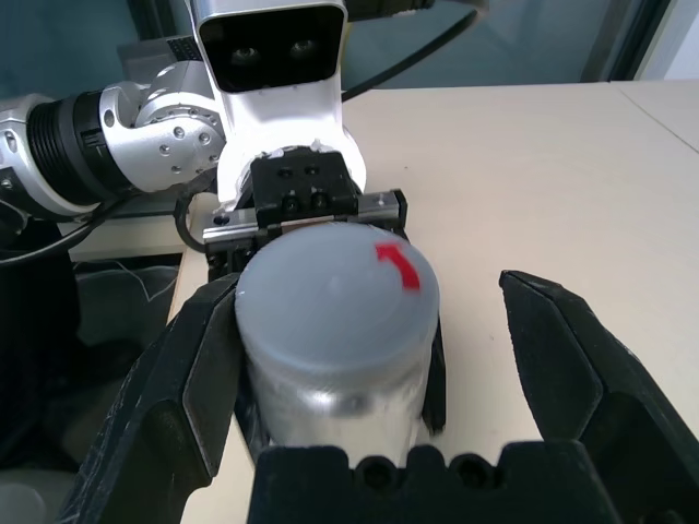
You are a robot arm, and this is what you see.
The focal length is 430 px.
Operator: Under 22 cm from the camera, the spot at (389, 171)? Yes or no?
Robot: No
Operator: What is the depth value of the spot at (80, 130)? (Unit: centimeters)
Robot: Approximately 21.8 cm
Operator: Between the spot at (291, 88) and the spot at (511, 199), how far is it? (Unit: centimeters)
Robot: Approximately 34.4 cm
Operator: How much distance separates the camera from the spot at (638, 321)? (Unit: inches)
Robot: Approximately 13.1 in
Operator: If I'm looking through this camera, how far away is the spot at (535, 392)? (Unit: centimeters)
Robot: Approximately 9.9 cm
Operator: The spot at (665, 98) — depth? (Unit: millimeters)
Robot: Approximately 641 mm
